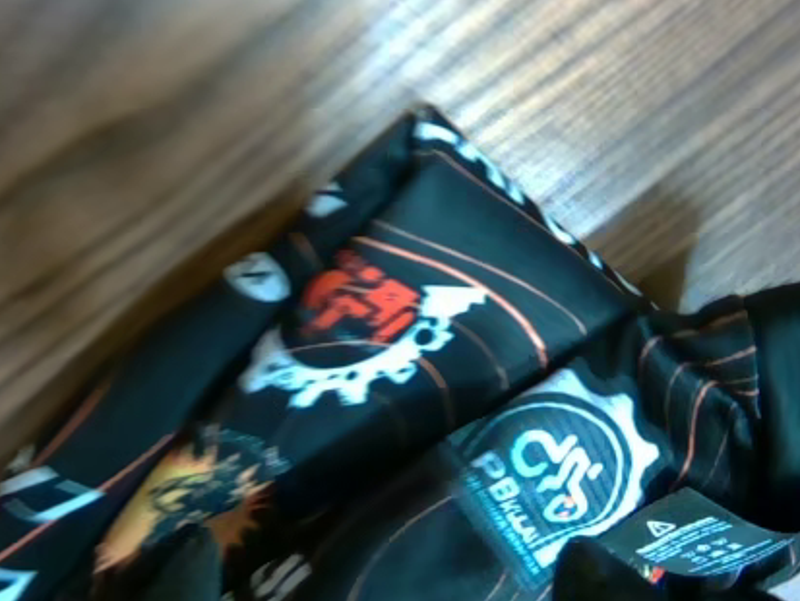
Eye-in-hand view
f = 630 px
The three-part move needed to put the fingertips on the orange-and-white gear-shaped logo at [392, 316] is 0.1 centimetres to the right, 2.4 centimetres up and 3.6 centimetres forward.
